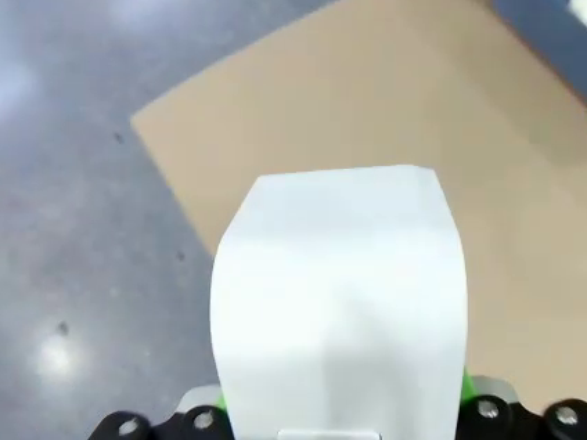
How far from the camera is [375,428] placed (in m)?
0.090

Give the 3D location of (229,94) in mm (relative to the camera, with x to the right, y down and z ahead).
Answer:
(-68, -129, 505)

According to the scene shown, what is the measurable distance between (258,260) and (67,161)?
160.2 centimetres

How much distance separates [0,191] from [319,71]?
1.412 metres

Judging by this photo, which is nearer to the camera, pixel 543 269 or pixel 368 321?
pixel 368 321

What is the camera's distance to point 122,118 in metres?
1.540

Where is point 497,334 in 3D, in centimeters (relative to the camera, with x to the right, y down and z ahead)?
(17.6, 10.0, 40.3)

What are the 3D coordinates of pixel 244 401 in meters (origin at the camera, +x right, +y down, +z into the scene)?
(-0.010, 0.035, 0.091)

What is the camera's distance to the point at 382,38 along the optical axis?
518mm

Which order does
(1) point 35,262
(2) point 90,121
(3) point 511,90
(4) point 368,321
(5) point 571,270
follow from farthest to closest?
(2) point 90,121, (1) point 35,262, (3) point 511,90, (5) point 571,270, (4) point 368,321

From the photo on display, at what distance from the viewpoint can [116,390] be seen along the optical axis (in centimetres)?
125.8

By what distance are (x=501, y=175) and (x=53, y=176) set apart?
1.429m

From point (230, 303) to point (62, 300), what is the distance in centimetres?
144.7

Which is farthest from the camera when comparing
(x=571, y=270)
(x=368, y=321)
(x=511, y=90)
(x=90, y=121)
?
(x=90, y=121)

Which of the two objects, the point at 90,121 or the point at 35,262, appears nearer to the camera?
the point at 35,262

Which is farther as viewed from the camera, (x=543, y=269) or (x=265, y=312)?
(x=543, y=269)

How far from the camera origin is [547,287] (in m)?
0.413

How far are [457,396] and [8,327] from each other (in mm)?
1569

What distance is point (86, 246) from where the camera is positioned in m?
1.402

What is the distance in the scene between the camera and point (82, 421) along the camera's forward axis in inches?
48.65

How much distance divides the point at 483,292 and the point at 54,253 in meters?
1.331

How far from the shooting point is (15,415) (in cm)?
124.7

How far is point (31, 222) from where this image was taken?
1.445 metres
